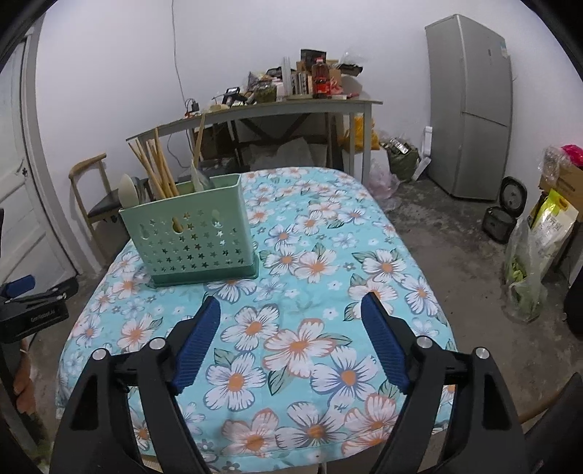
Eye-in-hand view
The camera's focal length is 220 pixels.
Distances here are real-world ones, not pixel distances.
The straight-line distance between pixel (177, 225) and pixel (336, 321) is 0.234 meters.
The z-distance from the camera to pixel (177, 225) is 0.270 meters.
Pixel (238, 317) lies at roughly 0.266 meters from the camera.
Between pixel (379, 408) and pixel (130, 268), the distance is 0.454 meters.
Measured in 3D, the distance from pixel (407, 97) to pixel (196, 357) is 2.417 meters.
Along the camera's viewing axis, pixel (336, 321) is 0.248 meters out.
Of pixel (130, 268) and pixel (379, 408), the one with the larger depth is pixel (130, 268).
